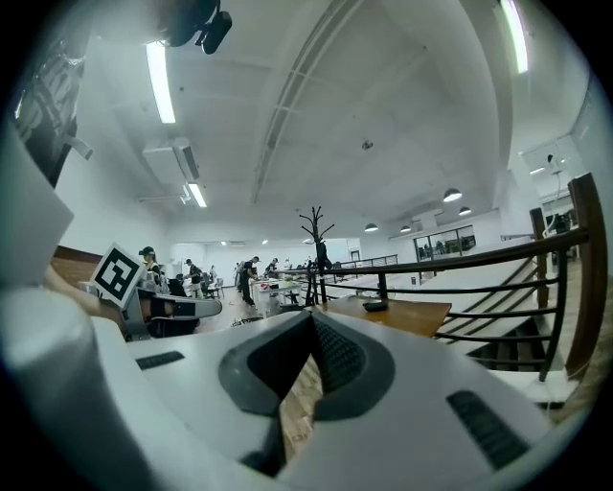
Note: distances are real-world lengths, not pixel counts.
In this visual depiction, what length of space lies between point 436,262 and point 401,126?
3.102 metres

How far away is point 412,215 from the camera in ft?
17.362

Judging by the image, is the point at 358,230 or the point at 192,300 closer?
the point at 192,300

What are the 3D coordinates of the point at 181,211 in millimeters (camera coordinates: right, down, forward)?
(-4382, -991, 3923)

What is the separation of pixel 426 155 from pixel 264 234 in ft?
18.025

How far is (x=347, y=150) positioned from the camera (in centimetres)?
304.7

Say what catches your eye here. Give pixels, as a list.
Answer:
- glasses case (374, 306)

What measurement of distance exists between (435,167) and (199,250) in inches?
325.50

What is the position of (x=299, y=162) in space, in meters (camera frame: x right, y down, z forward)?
(-0.273, -1.916, 3.305)

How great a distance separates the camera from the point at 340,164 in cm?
352.0

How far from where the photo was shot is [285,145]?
272.3 cm

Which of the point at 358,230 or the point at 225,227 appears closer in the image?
the point at 225,227

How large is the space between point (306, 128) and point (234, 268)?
15.504 ft

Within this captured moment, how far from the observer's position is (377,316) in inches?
32.58

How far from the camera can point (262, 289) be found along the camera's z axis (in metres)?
2.534

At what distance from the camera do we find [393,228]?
5691 millimetres

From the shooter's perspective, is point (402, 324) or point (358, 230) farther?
point (358, 230)

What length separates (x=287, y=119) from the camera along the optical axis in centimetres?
195.3
